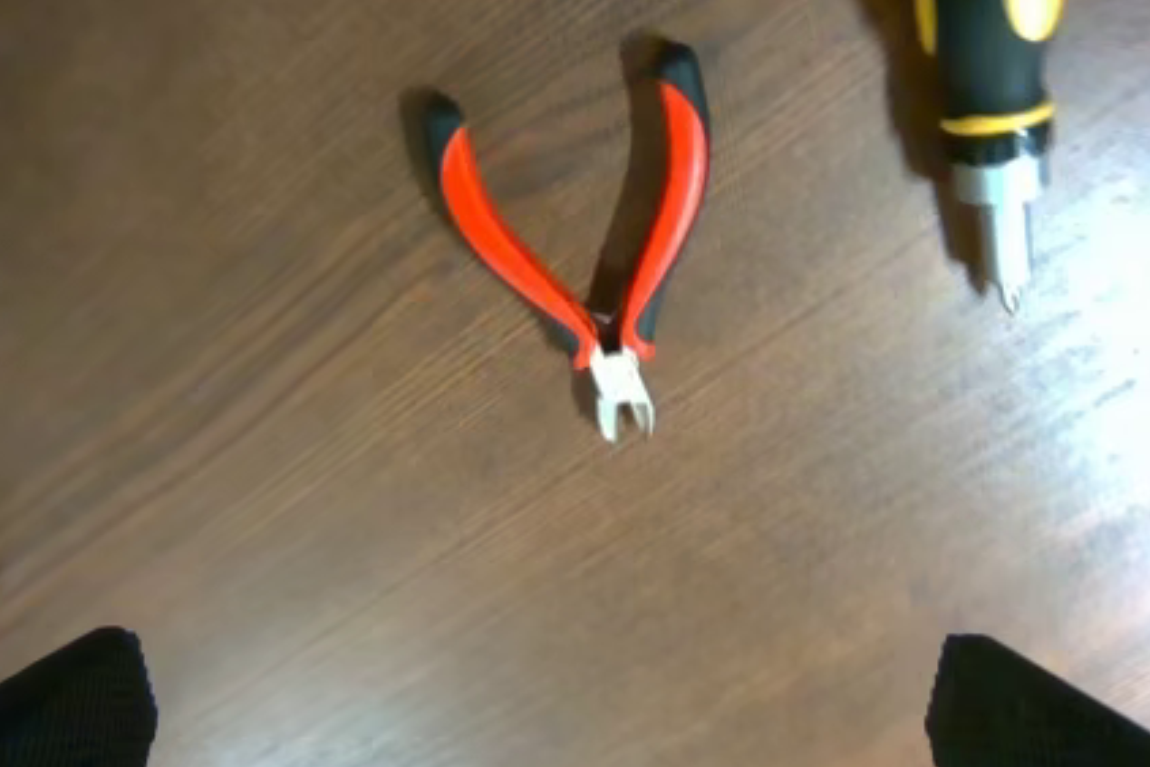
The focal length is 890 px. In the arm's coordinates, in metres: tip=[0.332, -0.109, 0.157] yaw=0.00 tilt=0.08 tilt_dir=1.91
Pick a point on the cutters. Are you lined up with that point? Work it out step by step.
Cutters: pixel (607, 327)
Spot straight below the gripper: (557, 277)
Error right in the image ≈ 0.015 m
Error up in the image ≈ -0.015 m
Image right, in the arm's axes = (cos(yaw), sin(yaw)) = (cos(0.00), sin(0.00)) = (1.000, 0.000)
Image up, in the arm's axes = (-sin(yaw), cos(yaw)) = (0.000, 1.000)
Move = error right * image right + error up * image up = 0.015 * (1.000, 0.000) + (-0.015) * (0.000, 1.000) = (0.015, -0.015) m
New position = tip + move = (0.332, -0.109) + (0.015, -0.015) = (0.347, -0.124) m
Length of the move = sqrt(0.015^2 + (-0.015)^2) = 0.021 m
Lined up (within 0.02 m)? 0.021 >= 0.02, so no
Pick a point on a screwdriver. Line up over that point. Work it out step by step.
Screwdriver: pixel (988, 4)
Spot straight below the gripper: (557, 277)
Error right in the image ≈ 0.097 m
Error up in the image ≈ 0.072 m
Image right, in the arm's axes = (cos(yaw), sin(yaw)) = (cos(0.00), sin(0.00)) = (1.000, 0.000)
Image up, in the arm's axes = (-sin(yaw), cos(yaw)) = (0.000, 1.000)
Move = error right * image right + error up * image up = 0.097 * (1.000, 0.000) + 0.072 * (0.000, 1.000) = (0.097, 0.072) m
New position = tip + move = (0.332, -0.109) + (0.097, 0.072) = (0.429, -0.037) m
Length of the move = sqrt(0.097^2 + 0.072^2) = 0.121 m
Lined up before moving (within 0.02 m)? 0.121 >= 0.02, so no
